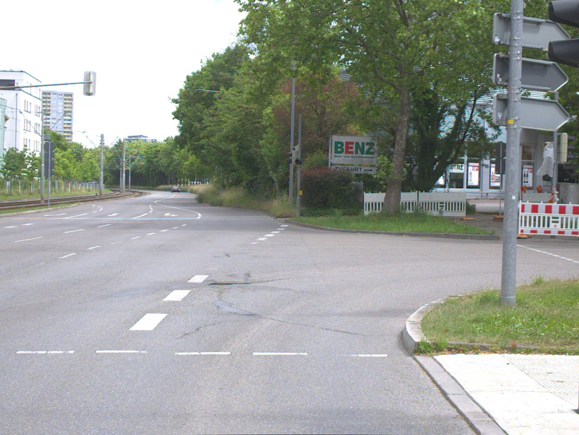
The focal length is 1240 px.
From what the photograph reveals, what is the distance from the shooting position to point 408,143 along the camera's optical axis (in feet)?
153

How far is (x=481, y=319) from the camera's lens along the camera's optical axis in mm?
12698

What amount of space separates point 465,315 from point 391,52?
3277 centimetres

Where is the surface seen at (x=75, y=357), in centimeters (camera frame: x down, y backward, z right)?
(121, -1087, -187)

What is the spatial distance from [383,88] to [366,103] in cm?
92

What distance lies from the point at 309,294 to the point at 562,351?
6675 mm

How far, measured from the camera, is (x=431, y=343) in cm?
1106

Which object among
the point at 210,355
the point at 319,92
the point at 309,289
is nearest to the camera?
the point at 210,355

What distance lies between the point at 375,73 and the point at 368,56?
93.6 inches

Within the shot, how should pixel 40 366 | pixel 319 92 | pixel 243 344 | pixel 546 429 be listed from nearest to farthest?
pixel 546 429, pixel 40 366, pixel 243 344, pixel 319 92

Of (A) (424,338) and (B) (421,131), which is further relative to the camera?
(B) (421,131)

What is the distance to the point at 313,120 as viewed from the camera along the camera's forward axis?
169ft

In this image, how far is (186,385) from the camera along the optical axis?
9.73 meters

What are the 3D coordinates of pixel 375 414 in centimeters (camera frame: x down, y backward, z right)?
(134, -855, 59)

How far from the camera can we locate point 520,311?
13.8m

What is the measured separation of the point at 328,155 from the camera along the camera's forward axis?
55.8 meters

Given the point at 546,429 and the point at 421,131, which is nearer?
the point at 546,429

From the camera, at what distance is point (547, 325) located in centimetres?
1243

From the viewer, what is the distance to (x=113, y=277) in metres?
19.7

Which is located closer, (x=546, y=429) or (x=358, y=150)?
(x=546, y=429)

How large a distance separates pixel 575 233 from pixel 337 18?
1550 centimetres

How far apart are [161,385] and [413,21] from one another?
138 ft

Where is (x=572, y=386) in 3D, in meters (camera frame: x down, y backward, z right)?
(1.29, -9.48, 2.16)
